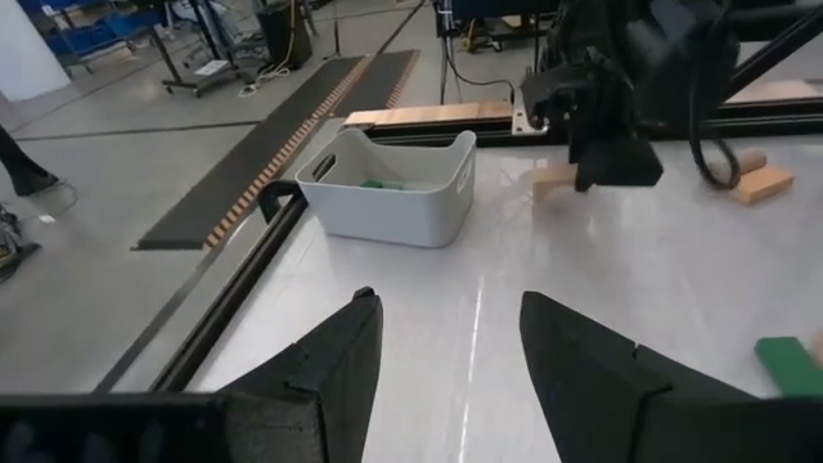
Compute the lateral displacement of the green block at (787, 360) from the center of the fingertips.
right: 25.7 centimeters
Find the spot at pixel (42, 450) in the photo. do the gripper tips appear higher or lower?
higher
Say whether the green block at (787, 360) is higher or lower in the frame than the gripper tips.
lower
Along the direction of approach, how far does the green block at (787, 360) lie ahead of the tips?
roughly 15.3 centimeters
